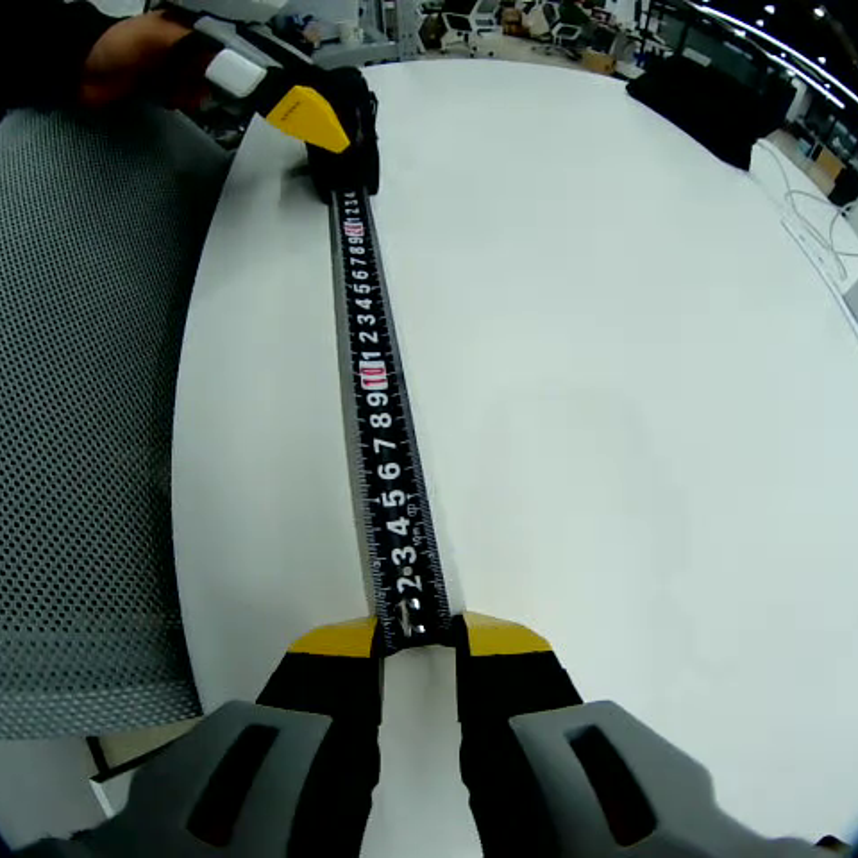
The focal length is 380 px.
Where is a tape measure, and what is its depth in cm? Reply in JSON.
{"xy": [392, 508], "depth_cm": 13.2}
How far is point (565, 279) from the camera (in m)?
0.17
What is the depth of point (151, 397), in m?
0.18
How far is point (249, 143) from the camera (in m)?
0.27
